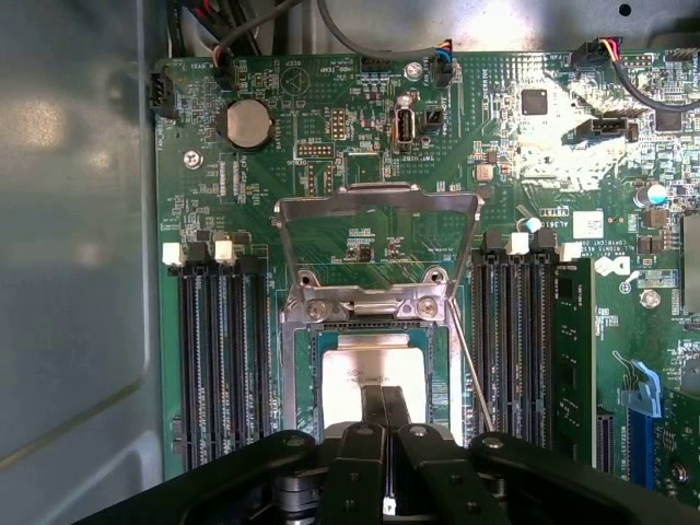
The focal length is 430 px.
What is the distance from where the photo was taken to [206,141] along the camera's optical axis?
7.27 inches

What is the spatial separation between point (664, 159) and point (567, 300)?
0.08 metres

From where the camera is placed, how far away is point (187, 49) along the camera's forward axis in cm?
20.1

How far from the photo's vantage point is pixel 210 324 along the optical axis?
0.599 ft

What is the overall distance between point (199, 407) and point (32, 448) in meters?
0.07

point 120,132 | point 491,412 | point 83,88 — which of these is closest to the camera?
point 83,88

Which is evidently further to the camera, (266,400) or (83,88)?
(266,400)

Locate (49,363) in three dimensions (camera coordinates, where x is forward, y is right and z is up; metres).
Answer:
(0.121, -0.085, -0.027)

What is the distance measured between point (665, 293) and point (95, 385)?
0.23 meters

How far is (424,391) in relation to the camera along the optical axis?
17.9 centimetres

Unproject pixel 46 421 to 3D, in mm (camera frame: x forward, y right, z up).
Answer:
(119, -85, -43)

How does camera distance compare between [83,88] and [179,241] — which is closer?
[83,88]

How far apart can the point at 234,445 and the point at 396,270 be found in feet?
0.34

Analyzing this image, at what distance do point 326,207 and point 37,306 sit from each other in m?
0.09

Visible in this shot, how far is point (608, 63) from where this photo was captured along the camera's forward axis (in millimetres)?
184

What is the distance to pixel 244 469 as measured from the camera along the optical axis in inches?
3.48

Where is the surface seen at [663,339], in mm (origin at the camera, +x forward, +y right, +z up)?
(187, 138, -32)

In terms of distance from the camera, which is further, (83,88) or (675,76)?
(675,76)

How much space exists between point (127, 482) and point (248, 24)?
0.18m

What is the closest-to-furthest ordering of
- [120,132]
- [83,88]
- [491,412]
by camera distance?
[83,88]
[120,132]
[491,412]

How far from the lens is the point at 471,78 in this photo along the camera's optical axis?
0.18 metres

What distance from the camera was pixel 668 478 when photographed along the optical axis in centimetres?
16.9

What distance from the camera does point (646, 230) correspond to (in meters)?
0.19
